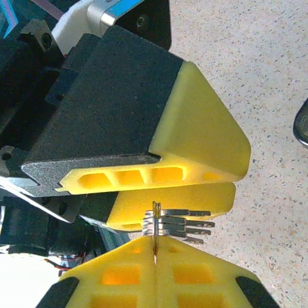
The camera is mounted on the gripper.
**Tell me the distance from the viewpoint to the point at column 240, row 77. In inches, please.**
12

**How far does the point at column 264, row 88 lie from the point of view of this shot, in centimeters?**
28

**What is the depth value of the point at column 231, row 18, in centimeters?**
35

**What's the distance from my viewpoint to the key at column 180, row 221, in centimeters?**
10

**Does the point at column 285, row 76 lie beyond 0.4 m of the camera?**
no

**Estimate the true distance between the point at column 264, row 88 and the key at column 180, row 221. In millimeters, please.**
229

